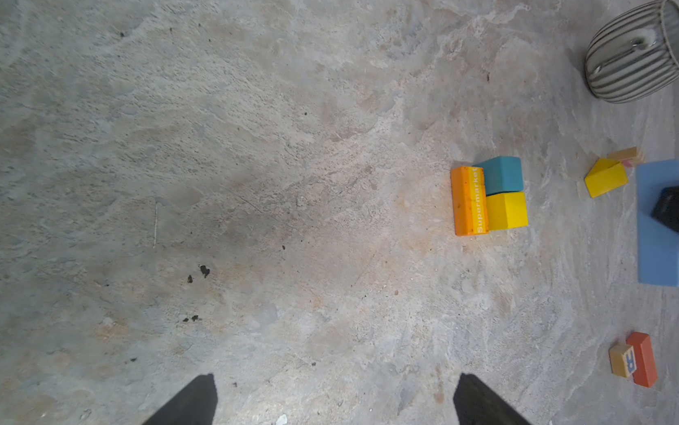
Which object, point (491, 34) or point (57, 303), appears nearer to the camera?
point (57, 303)

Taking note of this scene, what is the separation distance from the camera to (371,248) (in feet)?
0.700

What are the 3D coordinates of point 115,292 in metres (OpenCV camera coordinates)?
(-0.119, 0.040, 0.142)

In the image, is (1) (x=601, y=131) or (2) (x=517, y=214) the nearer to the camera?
(2) (x=517, y=214)

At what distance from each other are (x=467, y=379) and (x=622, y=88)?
463 millimetres

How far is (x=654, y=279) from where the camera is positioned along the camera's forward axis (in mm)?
412

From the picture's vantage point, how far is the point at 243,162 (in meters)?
0.180

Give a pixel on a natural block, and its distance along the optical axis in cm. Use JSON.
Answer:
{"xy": [627, 155], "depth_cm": 38.4}

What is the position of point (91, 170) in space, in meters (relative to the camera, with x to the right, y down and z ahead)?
(-0.131, -0.021, 0.145)

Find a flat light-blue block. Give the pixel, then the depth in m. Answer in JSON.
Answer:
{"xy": [660, 230], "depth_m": 0.413}

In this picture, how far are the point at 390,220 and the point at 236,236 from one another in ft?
0.393

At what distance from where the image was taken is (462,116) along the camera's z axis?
0.913 feet

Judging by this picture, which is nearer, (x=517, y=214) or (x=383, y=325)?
(x=383, y=325)

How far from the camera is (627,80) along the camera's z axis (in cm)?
35.4

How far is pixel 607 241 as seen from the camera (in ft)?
1.249

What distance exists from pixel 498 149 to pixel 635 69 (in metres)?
0.215

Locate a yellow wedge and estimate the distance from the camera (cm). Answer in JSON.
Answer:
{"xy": [605, 178], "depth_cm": 36.0}

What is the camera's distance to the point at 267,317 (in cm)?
17.3

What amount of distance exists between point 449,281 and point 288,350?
15.3cm

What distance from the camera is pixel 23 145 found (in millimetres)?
135
